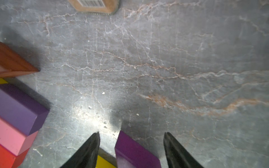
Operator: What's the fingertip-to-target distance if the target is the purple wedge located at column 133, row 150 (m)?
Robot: Right now, the purple wedge located at column 133, row 150 is 0.016 m from the gripper tips.
